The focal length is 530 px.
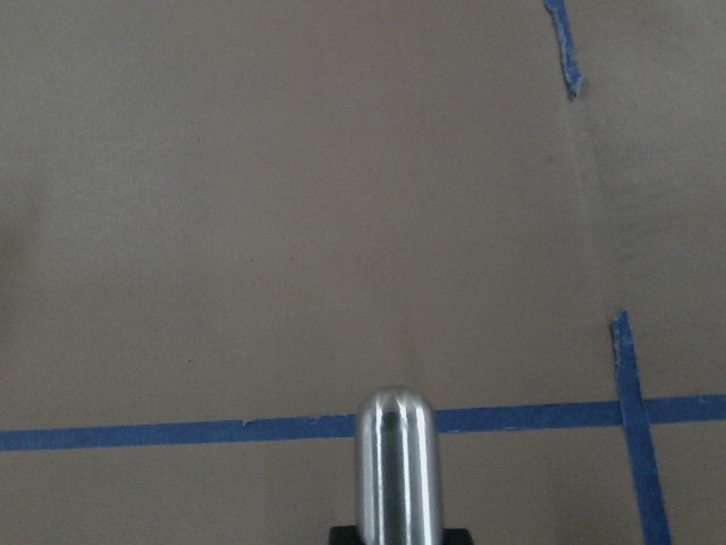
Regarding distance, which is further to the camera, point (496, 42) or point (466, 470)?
point (496, 42)

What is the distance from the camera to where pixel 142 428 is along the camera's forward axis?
255 millimetres

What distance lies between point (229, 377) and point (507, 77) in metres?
0.20

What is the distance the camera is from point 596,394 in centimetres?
21.9

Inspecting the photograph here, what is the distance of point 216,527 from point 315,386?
76 mm

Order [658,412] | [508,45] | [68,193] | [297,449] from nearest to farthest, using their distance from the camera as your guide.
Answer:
1. [658,412]
2. [297,449]
3. [508,45]
4. [68,193]

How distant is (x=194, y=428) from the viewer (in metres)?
0.25

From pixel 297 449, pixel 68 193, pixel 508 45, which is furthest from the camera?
pixel 68 193

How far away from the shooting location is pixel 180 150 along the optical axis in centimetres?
29.4

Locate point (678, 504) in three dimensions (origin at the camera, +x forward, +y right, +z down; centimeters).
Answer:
(20.2, 12.2, 8.8)

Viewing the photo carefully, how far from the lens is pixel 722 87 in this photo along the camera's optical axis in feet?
0.79

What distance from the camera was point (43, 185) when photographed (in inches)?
12.09

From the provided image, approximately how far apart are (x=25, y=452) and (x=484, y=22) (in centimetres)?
32.2

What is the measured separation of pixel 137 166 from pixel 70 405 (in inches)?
5.22

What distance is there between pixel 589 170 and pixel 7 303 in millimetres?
311

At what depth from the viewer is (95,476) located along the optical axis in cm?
25.3

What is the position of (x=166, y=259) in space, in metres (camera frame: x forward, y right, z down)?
(0.277, -0.104, -0.008)

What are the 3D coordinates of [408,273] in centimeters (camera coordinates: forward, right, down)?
(24.9, 2.1, -0.1)

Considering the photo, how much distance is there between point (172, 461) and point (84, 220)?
5.64 inches

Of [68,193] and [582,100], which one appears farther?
[68,193]

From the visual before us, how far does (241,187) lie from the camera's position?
0.28 m

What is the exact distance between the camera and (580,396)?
22.0cm

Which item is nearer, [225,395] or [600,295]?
[600,295]
